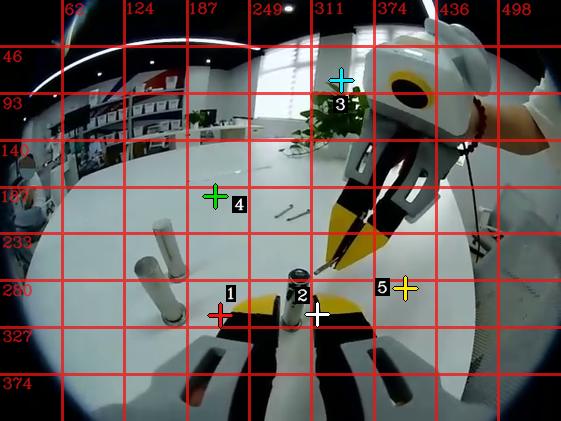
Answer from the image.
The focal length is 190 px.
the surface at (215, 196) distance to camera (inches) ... 13.3
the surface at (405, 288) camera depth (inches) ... 6.8
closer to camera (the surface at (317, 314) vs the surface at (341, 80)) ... surface at (317, 314)
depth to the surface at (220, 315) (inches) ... 5.3
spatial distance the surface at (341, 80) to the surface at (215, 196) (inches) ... 109.2
